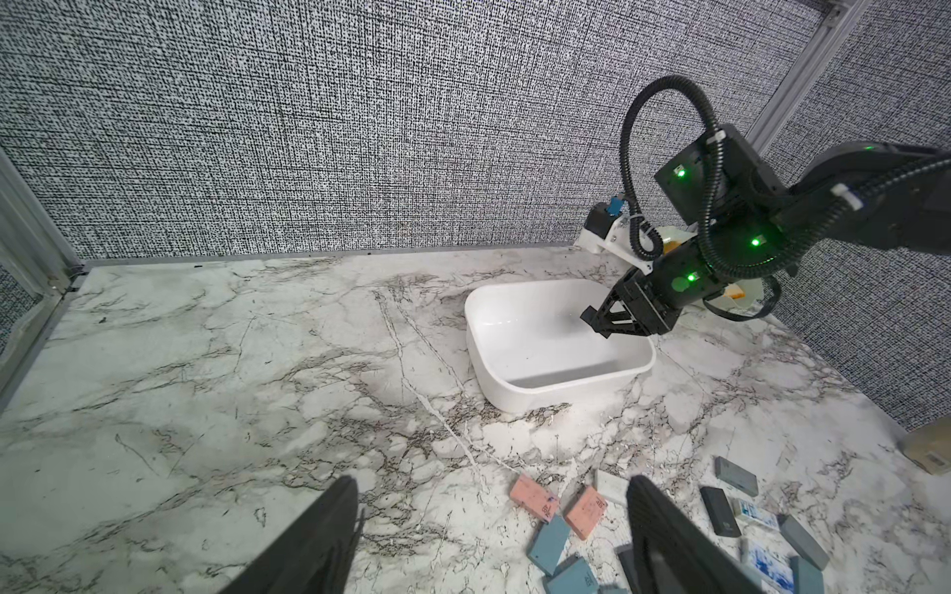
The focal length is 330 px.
To tap the pink eraser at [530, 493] on the edge nearest to the gripper, which edge should the gripper aim for, right or left as seen by the camera?
Left
A stop to keep the pink eraser from being dragged toward the gripper should go on which side of the pink eraser, right or left, in the camera's view?
Left
